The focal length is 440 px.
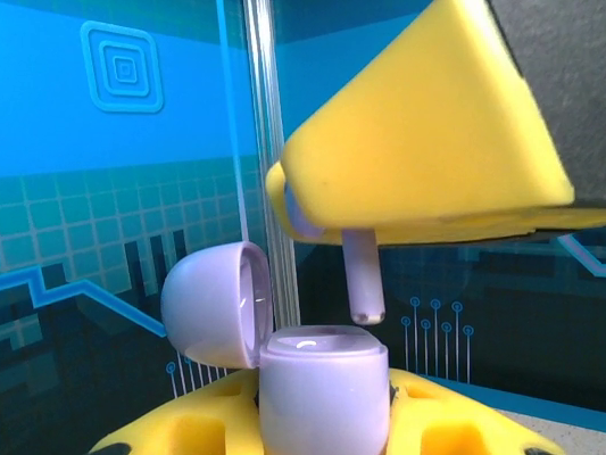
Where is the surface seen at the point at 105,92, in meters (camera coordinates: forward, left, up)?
(0.607, 0.266, 0.182)

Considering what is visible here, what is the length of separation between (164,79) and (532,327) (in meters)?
0.68

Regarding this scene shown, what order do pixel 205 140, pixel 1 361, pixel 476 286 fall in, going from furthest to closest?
pixel 205 140, pixel 476 286, pixel 1 361

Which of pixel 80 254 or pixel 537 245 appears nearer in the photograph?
pixel 80 254

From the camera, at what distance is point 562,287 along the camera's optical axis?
62.6 cm

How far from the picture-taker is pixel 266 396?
0.07 m

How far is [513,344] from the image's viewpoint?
68.1 centimetres

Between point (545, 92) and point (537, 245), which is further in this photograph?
point (537, 245)

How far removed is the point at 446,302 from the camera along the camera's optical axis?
732 mm

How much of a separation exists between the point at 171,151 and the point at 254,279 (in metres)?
0.66

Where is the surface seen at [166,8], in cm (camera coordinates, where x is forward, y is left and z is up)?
(68.2, 20.7, 33.3)

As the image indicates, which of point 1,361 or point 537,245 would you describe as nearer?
point 1,361

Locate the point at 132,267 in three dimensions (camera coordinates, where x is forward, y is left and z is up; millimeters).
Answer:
(644, 245, -58)

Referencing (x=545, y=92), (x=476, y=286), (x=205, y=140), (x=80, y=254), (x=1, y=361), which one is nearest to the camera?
(x=545, y=92)

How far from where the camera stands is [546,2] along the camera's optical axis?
5.7cm

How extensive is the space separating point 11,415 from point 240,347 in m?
0.59

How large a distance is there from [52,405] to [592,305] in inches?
28.87

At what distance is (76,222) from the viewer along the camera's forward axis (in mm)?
577

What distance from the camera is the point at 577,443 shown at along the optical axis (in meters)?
0.55

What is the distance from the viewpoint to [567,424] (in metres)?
0.59

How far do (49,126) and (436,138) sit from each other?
599 mm

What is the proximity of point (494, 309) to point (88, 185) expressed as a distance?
62.2 cm

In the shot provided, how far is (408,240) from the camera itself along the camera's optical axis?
9.1 centimetres
